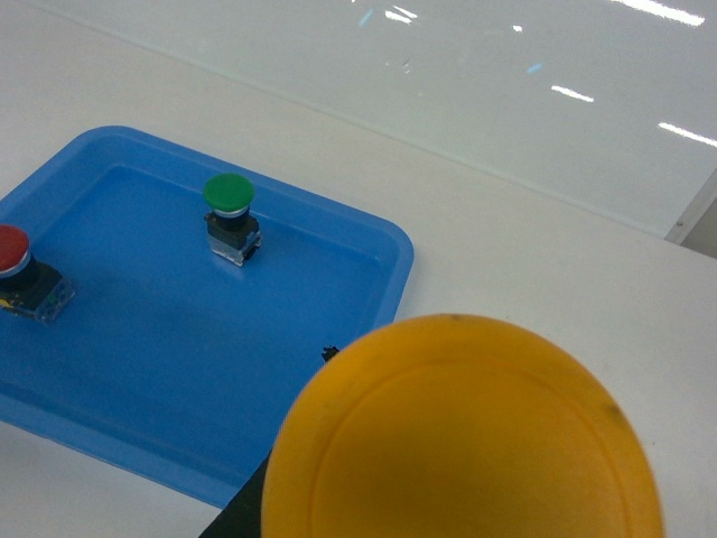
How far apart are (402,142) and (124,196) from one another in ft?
0.992

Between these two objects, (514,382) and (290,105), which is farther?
(290,105)

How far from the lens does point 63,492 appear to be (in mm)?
276

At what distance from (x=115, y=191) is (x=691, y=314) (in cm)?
57.0

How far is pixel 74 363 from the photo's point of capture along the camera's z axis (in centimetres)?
31.9

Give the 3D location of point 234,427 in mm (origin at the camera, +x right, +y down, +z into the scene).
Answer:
(-90, 102, 313)

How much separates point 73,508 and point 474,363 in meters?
0.303

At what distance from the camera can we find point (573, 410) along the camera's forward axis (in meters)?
0.071

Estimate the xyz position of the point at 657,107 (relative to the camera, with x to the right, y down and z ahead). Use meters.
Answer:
(0.304, -0.180, 0.464)

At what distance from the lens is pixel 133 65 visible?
52.4cm

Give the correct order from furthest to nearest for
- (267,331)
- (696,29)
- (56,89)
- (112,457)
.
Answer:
(56,89) → (696,29) → (267,331) → (112,457)

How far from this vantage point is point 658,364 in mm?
407

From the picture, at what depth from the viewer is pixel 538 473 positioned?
0.219 feet

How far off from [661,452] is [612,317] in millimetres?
124

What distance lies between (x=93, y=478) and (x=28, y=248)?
5.96 inches

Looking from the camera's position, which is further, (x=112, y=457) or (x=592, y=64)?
(x=592, y=64)

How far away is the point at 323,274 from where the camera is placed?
1.300 ft

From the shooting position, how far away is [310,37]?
1.658 feet

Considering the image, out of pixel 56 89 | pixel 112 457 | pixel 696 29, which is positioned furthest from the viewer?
pixel 56 89

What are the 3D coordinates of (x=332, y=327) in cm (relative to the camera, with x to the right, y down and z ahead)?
(-2.6, 3.9, 36.8)

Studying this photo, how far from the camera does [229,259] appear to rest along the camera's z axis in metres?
0.386

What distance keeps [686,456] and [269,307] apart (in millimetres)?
358

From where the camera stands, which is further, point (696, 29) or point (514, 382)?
point (696, 29)
